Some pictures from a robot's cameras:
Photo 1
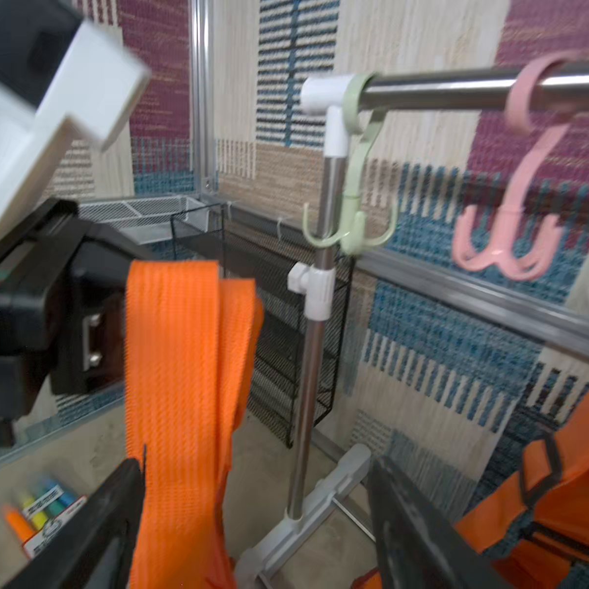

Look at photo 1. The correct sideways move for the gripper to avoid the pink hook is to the left.
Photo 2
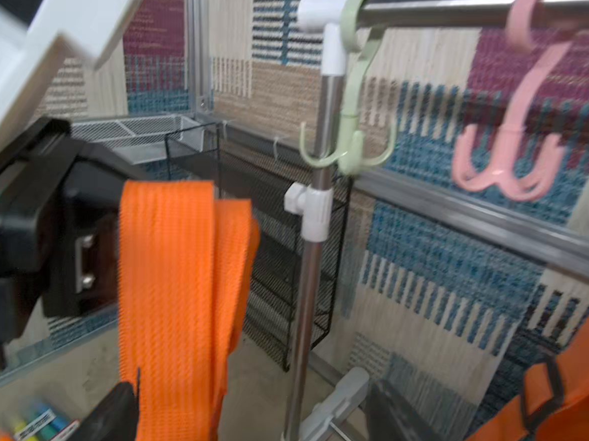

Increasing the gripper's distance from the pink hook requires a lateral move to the left.
